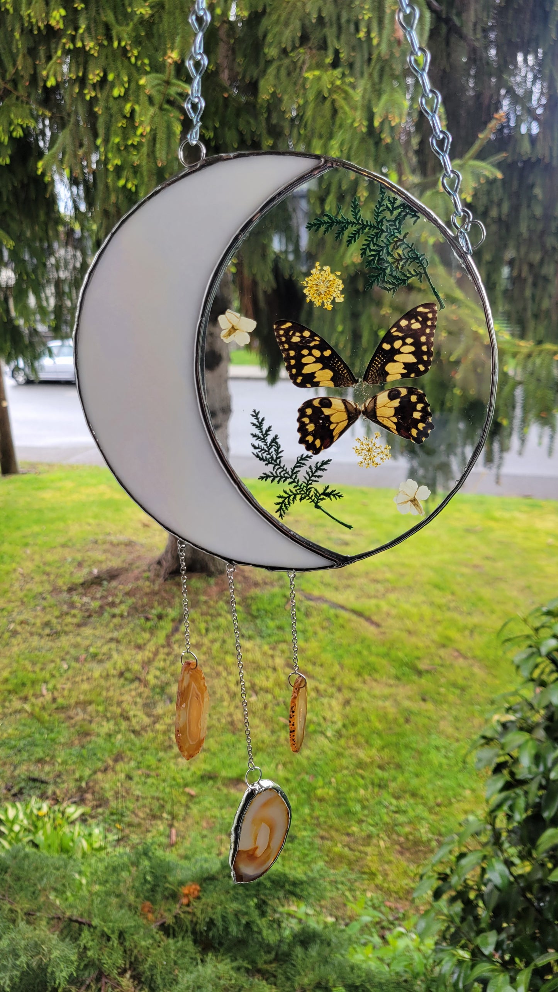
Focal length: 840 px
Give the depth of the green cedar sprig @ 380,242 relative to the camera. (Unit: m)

0.36 meters

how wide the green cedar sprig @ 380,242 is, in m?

0.04 meters

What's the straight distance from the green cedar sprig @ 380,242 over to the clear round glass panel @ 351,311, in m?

0.03 meters

